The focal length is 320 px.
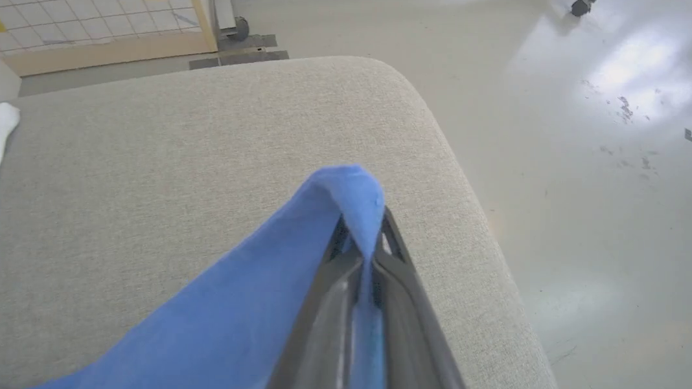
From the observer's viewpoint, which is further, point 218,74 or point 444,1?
point 444,1

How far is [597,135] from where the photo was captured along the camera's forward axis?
2.748 ft

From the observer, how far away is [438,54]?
36.04 inches

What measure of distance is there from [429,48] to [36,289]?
98.3 cm

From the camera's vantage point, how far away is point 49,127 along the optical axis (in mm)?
291

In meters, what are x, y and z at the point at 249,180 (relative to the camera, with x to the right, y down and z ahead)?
(-0.084, -0.012, 0.279)

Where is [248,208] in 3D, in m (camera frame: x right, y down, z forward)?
(-0.081, 0.012, 0.267)

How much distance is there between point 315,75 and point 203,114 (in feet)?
0.426

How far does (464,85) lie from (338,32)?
397 millimetres

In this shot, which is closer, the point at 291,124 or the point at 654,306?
the point at 291,124

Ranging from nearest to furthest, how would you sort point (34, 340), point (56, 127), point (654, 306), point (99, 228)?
point (34, 340), point (99, 228), point (56, 127), point (654, 306)

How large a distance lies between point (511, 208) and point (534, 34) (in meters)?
0.655

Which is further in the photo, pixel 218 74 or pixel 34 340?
pixel 218 74

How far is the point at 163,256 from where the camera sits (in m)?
0.240

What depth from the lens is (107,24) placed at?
2.272ft

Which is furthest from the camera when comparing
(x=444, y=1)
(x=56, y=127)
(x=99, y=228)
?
(x=444, y=1)

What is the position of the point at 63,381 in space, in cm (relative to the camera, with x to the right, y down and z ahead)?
(-17.8, 11.8, 19.9)

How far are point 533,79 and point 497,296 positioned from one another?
0.876m

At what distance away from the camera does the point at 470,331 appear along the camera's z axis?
0.853 ft

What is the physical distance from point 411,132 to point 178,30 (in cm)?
70.4

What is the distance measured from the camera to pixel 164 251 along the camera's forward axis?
242 millimetres

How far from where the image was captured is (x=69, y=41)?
2.308ft

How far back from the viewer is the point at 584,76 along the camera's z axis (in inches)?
36.74
